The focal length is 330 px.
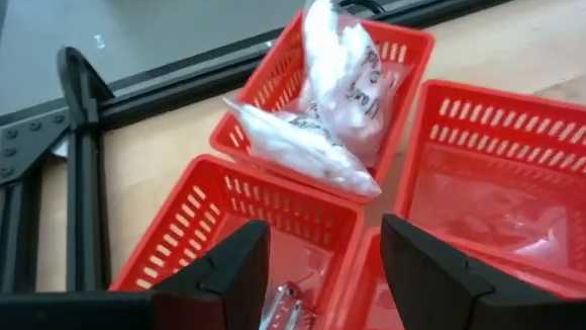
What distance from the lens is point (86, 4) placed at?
6.789 ft

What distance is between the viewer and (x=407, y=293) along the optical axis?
8.5cm

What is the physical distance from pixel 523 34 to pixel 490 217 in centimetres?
20.3

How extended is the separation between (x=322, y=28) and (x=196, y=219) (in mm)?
148

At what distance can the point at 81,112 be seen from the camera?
275 mm

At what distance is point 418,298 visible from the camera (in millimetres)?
79

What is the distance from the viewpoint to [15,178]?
25.7cm

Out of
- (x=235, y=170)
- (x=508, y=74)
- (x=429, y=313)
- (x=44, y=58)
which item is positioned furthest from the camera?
(x=44, y=58)

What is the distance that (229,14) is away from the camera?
184.5cm

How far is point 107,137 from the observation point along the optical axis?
0.301m

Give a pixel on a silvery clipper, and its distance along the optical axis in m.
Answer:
[290, 323], 0.197 m

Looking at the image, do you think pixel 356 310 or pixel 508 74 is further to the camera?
pixel 508 74

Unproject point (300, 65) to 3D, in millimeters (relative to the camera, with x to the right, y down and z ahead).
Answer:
(7, -87, 286)

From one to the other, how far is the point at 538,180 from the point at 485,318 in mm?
231

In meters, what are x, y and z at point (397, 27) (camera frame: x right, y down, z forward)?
(0.081, -0.106, 0.254)

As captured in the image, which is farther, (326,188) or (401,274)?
(326,188)

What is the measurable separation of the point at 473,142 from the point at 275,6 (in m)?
1.825

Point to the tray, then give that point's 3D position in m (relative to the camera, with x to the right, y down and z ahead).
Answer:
[301, 216], at (0.005, 0.032, 0.208)

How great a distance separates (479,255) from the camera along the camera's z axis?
162 mm
